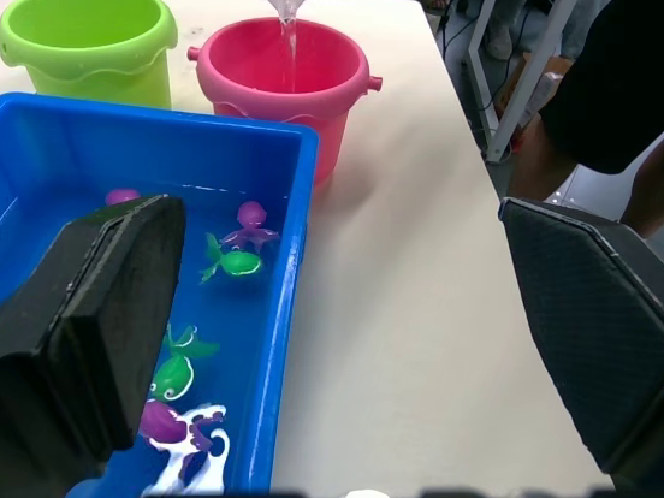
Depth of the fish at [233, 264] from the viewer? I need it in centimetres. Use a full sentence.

The fish at [233, 264] lies at roughly 27.3 centimetres from the camera.

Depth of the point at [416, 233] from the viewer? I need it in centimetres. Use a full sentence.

The point at [416, 233] lies at roughly 33.9 centimetres from the camera.

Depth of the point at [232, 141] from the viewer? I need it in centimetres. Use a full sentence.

The point at [232, 141] lies at roughly 28.4 centimetres from the camera.

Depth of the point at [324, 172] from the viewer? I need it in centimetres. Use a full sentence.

The point at [324, 172] lies at roughly 33.8 centimetres from the camera.

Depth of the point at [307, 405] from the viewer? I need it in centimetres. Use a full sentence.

The point at [307, 405] lies at roughly 23.8 centimetres from the camera.

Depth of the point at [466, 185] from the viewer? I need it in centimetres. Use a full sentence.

The point at [466, 185] lies at roughly 38.0 centimetres from the camera.

